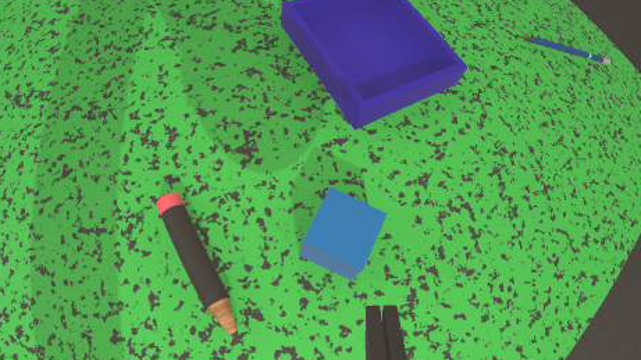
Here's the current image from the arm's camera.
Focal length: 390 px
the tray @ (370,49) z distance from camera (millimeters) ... 298
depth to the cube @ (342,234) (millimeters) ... 201
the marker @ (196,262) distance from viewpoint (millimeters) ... 204
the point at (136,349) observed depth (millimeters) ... 194
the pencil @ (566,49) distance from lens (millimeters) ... 339
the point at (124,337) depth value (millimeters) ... 196
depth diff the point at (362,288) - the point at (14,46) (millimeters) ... -43
